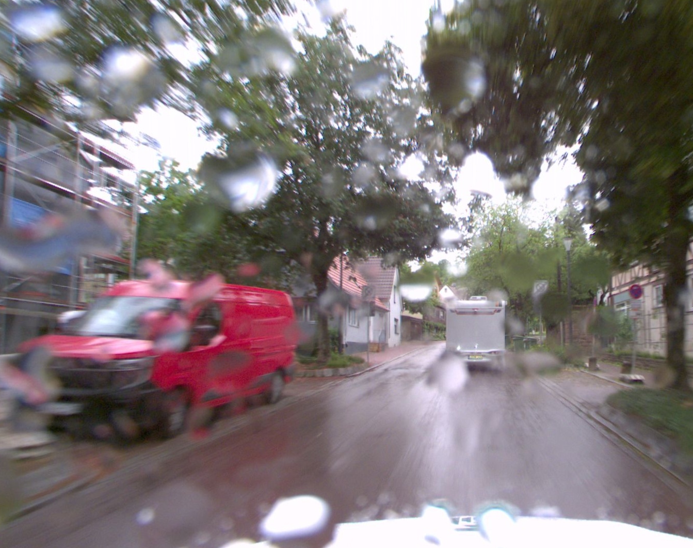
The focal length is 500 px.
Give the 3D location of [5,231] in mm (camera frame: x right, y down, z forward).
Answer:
(-9904, -1106, 18276)

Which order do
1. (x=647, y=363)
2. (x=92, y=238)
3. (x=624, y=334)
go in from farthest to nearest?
(x=92, y=238), (x=624, y=334), (x=647, y=363)

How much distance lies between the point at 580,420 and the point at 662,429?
6.69ft

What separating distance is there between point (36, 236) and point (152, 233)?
65.3 feet

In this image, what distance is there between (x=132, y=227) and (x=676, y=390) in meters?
24.9

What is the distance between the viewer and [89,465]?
20.7 ft

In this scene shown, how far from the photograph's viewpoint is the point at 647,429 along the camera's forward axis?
5779 millimetres

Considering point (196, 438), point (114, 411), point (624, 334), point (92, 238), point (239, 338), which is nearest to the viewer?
point (114, 411)

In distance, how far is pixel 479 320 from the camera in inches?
692

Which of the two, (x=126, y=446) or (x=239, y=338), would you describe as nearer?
(x=126, y=446)

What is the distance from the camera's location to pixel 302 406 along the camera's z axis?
10.6 meters

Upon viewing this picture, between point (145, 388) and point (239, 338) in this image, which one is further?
point (239, 338)

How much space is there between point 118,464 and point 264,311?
188 inches

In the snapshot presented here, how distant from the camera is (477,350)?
57.1 ft

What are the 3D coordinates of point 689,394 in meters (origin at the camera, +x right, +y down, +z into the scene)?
(5.70, 1.94, 7.17)

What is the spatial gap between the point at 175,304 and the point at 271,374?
2.92 meters

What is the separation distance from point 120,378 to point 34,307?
57.3 inches

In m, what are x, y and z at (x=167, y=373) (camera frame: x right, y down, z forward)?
(-2.45, 1.44, 7.89)

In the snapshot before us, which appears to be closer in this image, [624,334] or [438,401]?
[438,401]

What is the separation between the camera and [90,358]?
7574 mm

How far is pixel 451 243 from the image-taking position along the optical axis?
648 inches

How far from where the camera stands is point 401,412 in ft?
30.0

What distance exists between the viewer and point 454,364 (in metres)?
17.6
